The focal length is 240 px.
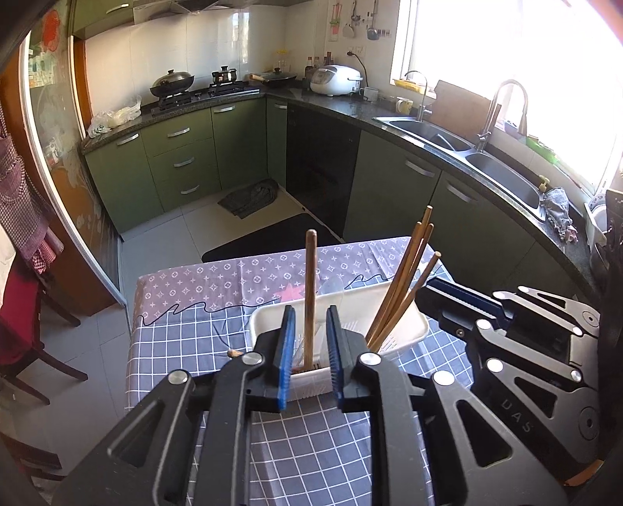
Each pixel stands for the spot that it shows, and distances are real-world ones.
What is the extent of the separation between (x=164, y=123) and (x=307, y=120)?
0.88 meters

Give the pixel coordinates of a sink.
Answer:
[498,171]

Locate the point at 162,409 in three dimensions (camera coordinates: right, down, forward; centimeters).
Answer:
(-4.5, 4.8, 5.2)

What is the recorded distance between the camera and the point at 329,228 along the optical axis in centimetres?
151.2

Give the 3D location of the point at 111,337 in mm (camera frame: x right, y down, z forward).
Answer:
(-1086, 452, 920)

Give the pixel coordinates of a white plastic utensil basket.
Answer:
(393,337)

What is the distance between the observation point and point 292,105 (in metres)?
1.20

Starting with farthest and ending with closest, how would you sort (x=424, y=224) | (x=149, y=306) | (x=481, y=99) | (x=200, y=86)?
(x=200, y=86)
(x=481, y=99)
(x=149, y=306)
(x=424, y=224)

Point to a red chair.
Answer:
(20,323)

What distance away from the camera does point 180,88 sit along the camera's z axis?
1133 mm

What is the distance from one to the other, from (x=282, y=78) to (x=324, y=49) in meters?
0.42

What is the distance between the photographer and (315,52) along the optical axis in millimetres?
1360

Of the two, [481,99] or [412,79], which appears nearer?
[481,99]

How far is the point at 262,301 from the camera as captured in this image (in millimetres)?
372

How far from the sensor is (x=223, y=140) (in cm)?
143.1

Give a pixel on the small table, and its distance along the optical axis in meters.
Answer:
(195, 296), 0.369 meters

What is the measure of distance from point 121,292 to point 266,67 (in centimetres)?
206.3

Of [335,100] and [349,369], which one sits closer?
[349,369]

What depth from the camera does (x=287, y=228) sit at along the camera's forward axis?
1.56 m

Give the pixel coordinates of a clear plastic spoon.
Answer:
(331, 286)

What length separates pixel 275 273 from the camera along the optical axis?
1.347 ft

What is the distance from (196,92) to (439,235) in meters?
1.85
